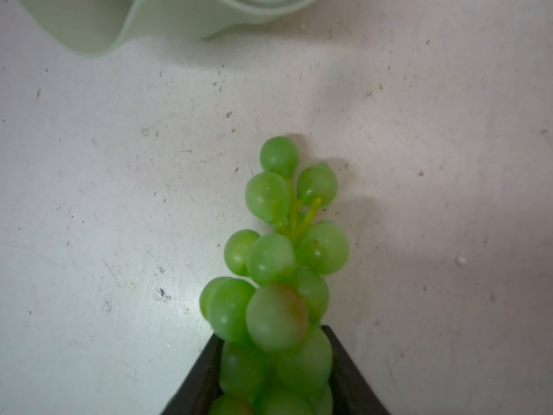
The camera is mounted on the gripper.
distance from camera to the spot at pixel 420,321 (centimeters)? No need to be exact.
11 centimeters
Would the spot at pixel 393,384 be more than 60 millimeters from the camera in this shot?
yes
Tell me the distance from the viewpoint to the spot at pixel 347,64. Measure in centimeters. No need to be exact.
12 centimeters
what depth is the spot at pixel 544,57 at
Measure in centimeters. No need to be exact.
11 centimeters
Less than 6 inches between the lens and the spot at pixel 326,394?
yes
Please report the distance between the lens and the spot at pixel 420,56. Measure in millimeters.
115 millimeters
